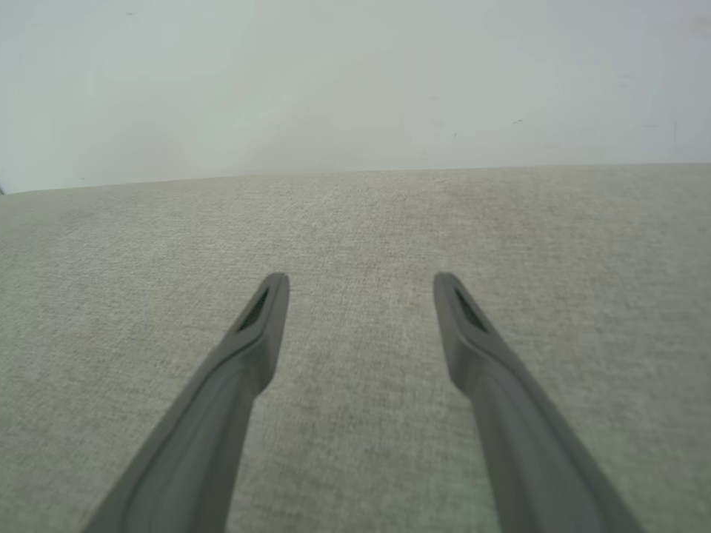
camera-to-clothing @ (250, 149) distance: no clothing in this image
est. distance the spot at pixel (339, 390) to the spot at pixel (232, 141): 19.8 inches
